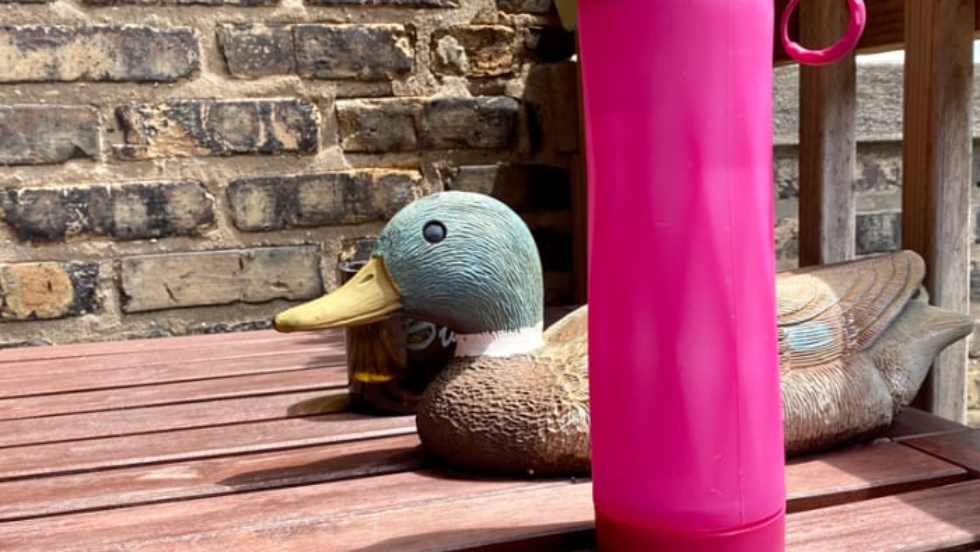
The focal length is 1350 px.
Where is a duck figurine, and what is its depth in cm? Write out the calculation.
Pixel: (543, 371)
Edge pixels: (275, 321), (969, 332)
Size in pixels = sqrt((969 - 275)**2 + (332 - 321)**2) = 694 px
Physical size ~ 34.6 cm
Depth = focal length * physical size / size in pixels = 1350 * 34.6 / 694 = 67.3 cm
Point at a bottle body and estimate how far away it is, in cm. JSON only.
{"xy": [685, 268], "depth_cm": 52.2}
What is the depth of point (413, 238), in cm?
67.6
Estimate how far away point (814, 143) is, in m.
0.920
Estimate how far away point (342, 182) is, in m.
1.159
